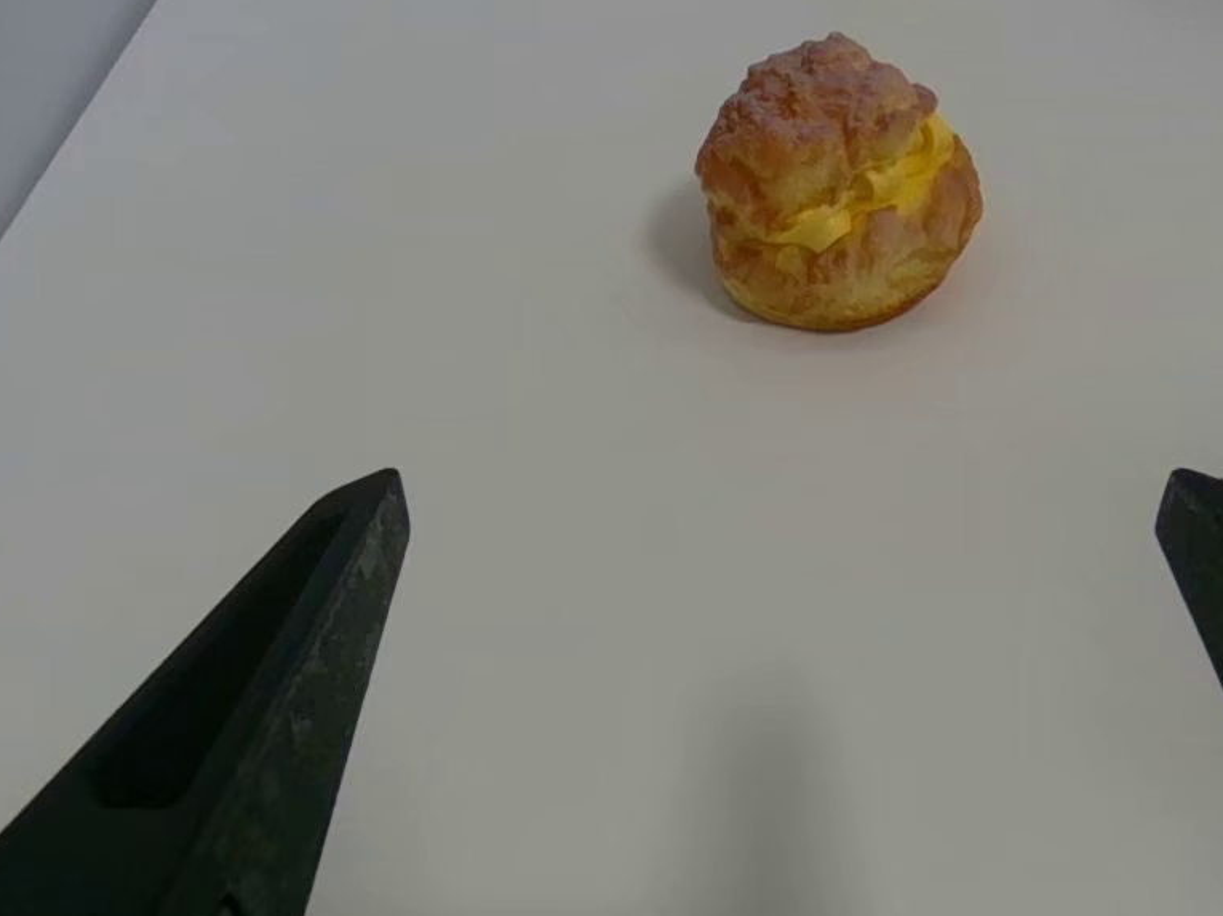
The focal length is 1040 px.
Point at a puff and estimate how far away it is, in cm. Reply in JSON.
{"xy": [838, 186], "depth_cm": 26.2}
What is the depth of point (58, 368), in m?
0.30
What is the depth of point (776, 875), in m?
0.20
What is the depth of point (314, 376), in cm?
28.9
